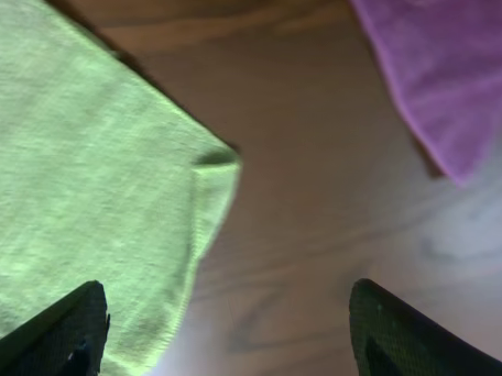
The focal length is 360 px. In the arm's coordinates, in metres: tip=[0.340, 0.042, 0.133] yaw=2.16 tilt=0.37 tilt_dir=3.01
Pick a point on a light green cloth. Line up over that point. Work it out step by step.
Light green cloth: pixel (56, 183)
Going straight down, the gripper lands at: (169, 197)
Error right in the image ≈ -0.067 m
Error up in the image ≈ 0.013 m
Image right, in the arm's axes = (cos(yaw), sin(yaw)) = (cos(2.16), sin(2.16)) = (-0.556, 0.831)
Image up, in the arm's axes = (-sin(yaw), cos(yaw)) = (-0.831, -0.556)
Move = error right × image right + error up × image up = -0.067 × (-0.556, 0.831) + 0.013 × (-0.831, -0.556) = (0.026, -0.063) m
New position = tip + move = (0.340, 0.042) + (0.026, -0.063) = (0.366, -0.021) m
Distance to move = √(0.026² + (-0.063)²) = 0.068 m
Lined up already (within 0.02 m)? 0.068 ≥ 0.02, so no
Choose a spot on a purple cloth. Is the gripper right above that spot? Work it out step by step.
Purple cloth: pixel (460, 31)
Going straight down, the gripper lands at: (169, 197)
Error right in the image ≈ 0.200 m
Error up in the image ≈ 0.113 m
Image right, in the arm's axes = (cos(yaw), sin(yaw)) = (cos(2.16), sin(2.16)) = (-0.556, 0.831)
Image up, in the arm's axes = (-sin(yaw), cos(yaw)) = (-0.831, -0.556)
Move = error right × image right + error up × image up = 0.200 × (-0.556, 0.831) + 0.113 × (-0.831, -0.556) = (-0.205, 0.103) m
New position = tip + move = (0.340, 0.042) + (-0.205, 0.103) = (0.135, 0.145) m
Distance to move = √((-0.205)² + 0.103²) = 0.229 m
Lined up (within 0.02 m)? 0.229 ≥ 0.02, so no
